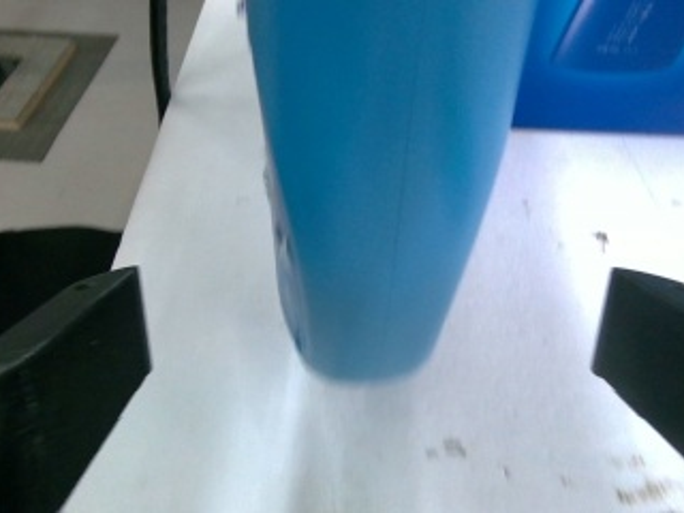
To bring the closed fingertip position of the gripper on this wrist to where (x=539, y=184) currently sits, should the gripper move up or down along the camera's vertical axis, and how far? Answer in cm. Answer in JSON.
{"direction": "up", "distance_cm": 4.8}

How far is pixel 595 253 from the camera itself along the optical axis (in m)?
0.25

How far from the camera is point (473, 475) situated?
0.599 ft

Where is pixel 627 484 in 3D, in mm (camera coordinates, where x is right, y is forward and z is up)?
(111, 183, -89)

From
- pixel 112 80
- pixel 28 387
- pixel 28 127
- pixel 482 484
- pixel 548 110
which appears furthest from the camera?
pixel 112 80

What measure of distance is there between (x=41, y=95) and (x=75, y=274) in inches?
50.71

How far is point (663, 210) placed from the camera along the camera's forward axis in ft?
0.88

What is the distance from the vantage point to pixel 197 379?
0.655ft

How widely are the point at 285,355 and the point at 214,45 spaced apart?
10.27 inches

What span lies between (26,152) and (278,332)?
1.30 metres

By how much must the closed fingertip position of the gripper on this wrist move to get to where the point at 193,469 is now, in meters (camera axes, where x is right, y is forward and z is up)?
(-0.063, 0.066, -0.077)

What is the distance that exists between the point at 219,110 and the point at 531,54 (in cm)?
19.3

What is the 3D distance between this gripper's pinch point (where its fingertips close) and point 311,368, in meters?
0.10

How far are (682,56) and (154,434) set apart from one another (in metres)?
0.33

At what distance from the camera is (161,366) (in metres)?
0.20

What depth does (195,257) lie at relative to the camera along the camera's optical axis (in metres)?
0.24

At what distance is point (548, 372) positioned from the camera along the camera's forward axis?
0.21 meters

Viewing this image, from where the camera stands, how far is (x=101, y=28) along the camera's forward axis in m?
1.54

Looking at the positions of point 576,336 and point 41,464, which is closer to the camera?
point 41,464

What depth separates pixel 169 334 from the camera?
0.21 metres

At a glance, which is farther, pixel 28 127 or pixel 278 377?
pixel 28 127

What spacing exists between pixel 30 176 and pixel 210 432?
48.70 inches

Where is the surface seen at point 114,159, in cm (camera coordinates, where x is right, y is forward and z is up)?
(-59.4, 118.7, 25.4)

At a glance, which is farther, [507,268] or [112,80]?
[112,80]

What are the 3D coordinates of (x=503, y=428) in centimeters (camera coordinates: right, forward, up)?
(6.6, 19.3, -7.1)

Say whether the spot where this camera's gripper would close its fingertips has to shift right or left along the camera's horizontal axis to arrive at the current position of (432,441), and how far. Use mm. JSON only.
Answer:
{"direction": "right", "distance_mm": 32}

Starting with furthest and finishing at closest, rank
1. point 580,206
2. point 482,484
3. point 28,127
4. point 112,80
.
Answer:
1. point 112,80
2. point 28,127
3. point 580,206
4. point 482,484
